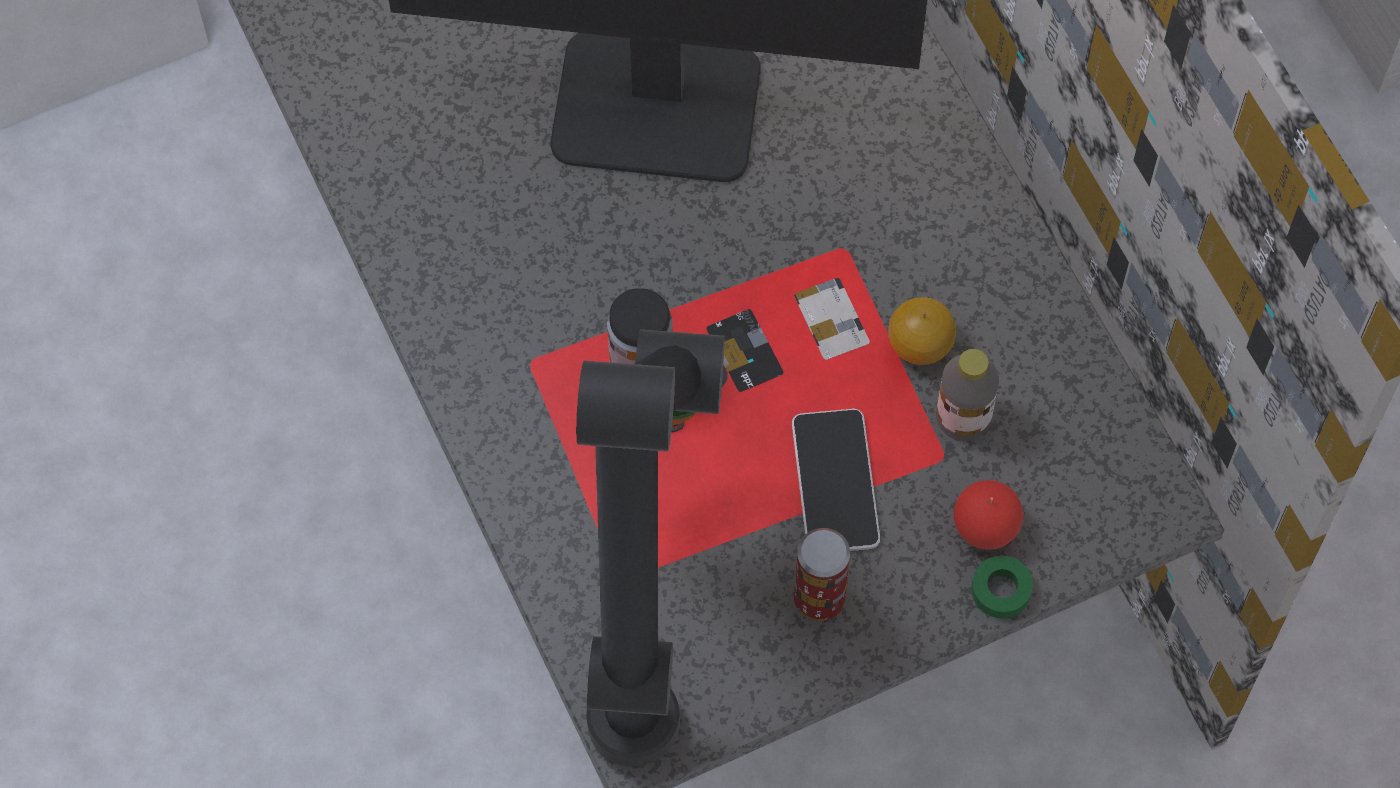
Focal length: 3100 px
[request] how far away is the bottle at pixel (967, 396) from the card at pixel (746, 350)
(a) 0.08 meters
(b) 0.05 meters
(c) 0.15 meters
(d) 0.27 meters
[reply] d
[request] how far the spot at pixel (706, 52) from the spot at pixel (891, 557)
(a) 0.63 meters
(b) 0.37 meters
[reply] a
[request] From where this photo was taken, how far away is the card at pixel (746, 350)?
(a) 3.33 meters
(b) 1.90 meters
[reply] a
